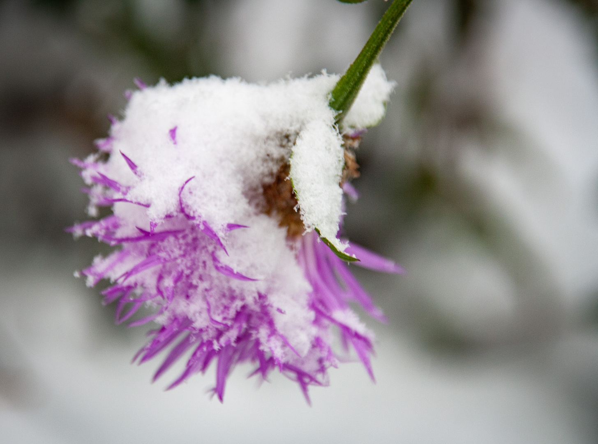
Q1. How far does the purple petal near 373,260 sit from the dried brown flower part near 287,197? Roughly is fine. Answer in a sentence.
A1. It comes to 0.02 m.

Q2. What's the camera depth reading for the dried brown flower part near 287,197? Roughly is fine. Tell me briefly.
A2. Roughly 0.06 m from the viewpoint.

